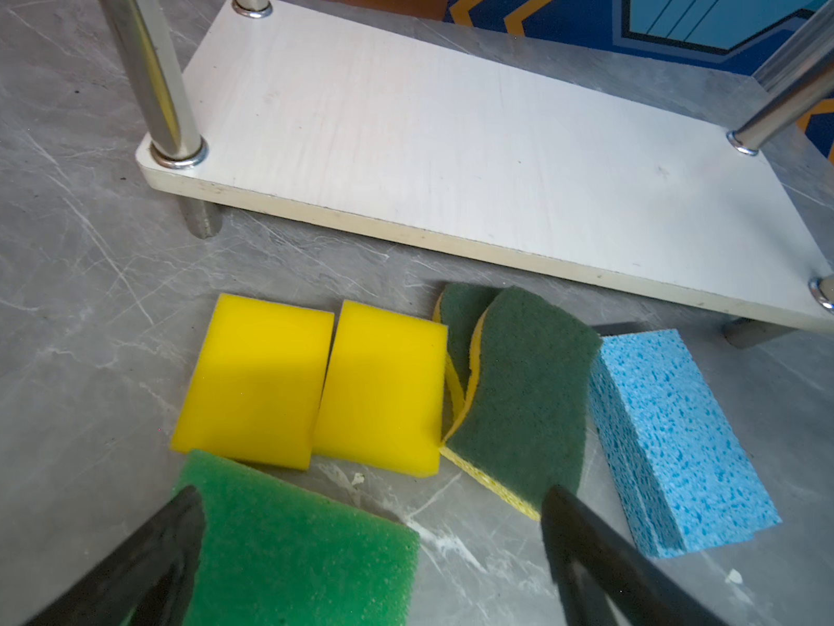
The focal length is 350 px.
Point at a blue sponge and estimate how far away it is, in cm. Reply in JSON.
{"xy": [694, 496], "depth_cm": 21.1}
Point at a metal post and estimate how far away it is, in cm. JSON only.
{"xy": [788, 111], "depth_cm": 30.0}
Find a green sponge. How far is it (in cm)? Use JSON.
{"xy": [301, 559], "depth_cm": 15.1}
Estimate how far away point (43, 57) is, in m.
0.31
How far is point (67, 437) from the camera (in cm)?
19.0
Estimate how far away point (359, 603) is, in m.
0.15
